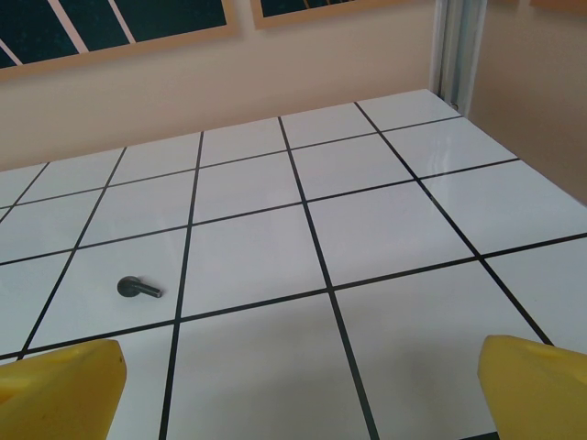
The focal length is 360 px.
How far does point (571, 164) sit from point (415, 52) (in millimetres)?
238

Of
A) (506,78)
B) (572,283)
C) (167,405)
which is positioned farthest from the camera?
(506,78)

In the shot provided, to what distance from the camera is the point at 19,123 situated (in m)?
0.436

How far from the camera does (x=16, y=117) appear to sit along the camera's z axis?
432 millimetres

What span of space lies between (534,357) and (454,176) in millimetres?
260

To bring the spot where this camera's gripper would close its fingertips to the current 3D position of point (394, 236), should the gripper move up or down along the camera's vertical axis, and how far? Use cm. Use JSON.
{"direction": "up", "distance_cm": 2.5}

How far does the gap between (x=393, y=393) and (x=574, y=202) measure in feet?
0.675

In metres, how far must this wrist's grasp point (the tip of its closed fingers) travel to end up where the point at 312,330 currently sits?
0.121

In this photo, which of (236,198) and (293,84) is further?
(293,84)

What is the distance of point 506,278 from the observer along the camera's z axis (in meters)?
0.220

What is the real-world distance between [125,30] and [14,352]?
341mm

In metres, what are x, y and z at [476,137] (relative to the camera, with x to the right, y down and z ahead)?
(0.180, -0.084, 0.354)

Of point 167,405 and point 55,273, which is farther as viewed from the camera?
point 55,273

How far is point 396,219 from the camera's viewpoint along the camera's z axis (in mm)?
277

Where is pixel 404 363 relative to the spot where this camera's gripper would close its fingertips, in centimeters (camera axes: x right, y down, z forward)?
(5.5, 3.8, 9.4)

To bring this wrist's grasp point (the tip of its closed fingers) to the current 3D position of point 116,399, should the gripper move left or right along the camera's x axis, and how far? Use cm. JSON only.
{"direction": "left", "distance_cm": 4.6}

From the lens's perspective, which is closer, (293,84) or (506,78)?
(506,78)

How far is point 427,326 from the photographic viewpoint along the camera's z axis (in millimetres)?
202

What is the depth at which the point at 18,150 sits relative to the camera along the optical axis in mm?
456

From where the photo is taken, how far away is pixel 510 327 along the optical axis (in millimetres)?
194

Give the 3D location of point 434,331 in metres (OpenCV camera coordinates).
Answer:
(0.078, 0.059, 0.199)

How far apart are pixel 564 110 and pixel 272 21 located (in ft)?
1.029

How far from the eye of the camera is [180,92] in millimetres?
445

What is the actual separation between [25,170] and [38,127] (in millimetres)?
56

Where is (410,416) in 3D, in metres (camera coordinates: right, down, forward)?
(0.054, 0.090, 0.167)

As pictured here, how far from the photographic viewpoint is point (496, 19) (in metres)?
0.391

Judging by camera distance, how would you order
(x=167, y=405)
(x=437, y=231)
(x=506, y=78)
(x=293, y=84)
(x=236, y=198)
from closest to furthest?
(x=167, y=405)
(x=437, y=231)
(x=236, y=198)
(x=506, y=78)
(x=293, y=84)
